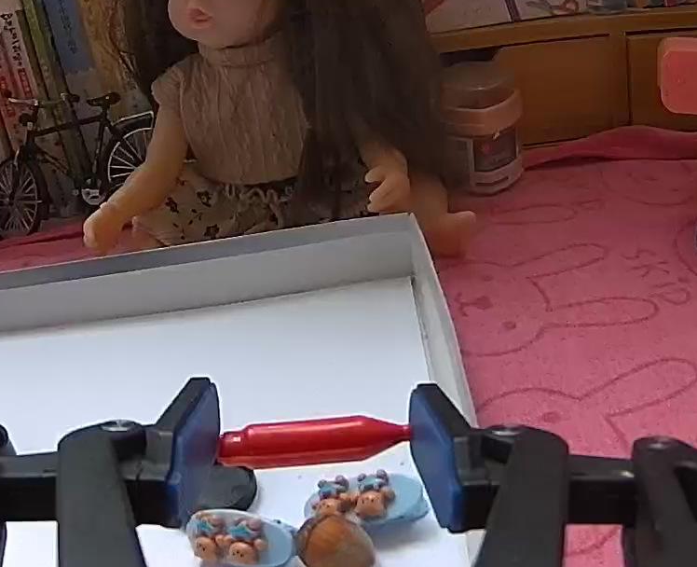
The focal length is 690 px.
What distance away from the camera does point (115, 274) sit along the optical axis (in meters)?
0.343

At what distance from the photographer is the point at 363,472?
23.6 cm

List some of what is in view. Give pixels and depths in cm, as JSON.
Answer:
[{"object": "doll", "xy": [246, 72], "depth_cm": 36.7}, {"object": "toy bicycle", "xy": [70, 167], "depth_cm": 48.0}, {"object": "red stick", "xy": [313, 439], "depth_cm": 14.4}, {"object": "white tray", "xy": [180, 344], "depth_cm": 32.2}]

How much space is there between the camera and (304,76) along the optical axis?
359mm

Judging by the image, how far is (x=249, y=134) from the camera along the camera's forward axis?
1.256 feet

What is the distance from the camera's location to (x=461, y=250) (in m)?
0.356

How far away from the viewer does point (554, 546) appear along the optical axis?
0.068m

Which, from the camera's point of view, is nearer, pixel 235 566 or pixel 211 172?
pixel 235 566

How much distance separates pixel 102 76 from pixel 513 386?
379 millimetres

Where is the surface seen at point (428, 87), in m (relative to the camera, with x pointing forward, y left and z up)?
(0.368, -0.044, 0.107)

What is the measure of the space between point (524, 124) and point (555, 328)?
0.202 m

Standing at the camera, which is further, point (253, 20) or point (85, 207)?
point (85, 207)

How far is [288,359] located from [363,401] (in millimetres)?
47

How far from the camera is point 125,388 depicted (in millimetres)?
297

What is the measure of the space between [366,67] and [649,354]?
201 millimetres

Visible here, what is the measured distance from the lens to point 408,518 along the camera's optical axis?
20.8cm

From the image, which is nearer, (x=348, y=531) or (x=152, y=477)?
(x=152, y=477)

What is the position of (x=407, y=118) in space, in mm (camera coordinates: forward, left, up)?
(370, -33, 89)
